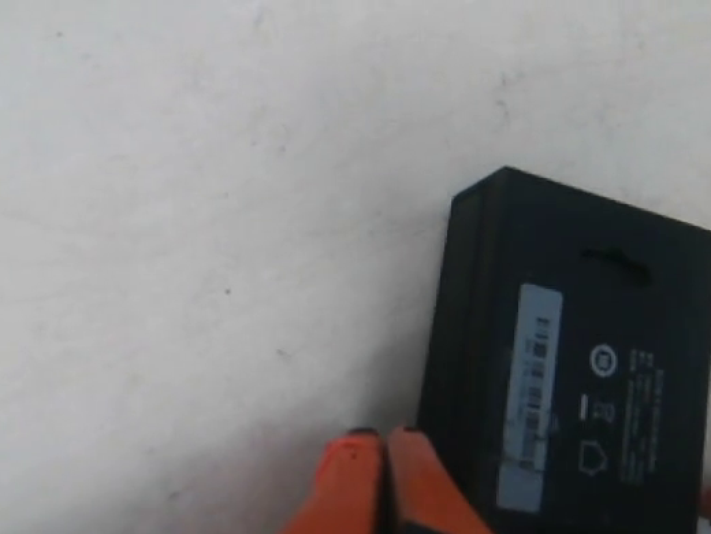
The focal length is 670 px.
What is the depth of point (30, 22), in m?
0.121
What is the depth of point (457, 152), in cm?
15.6
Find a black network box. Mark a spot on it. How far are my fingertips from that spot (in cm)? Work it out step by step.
Where the fingertips would meet: at (389, 478), depth ≈ 12.0 cm
Black network box: at (562, 414), depth ≈ 12.6 cm
Forward = object depth − fingertip depth = 12.6 − 12.0 = 0.6 cm
Right of the fingertips ≈ 3.2 cm
Down from the fingertips ≈ -1.0 cm
Distance = √(forward² + right² + down²) = √(0.6² + 3.2² + (-1.0)²) = 3.4 cm
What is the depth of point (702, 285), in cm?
14.5
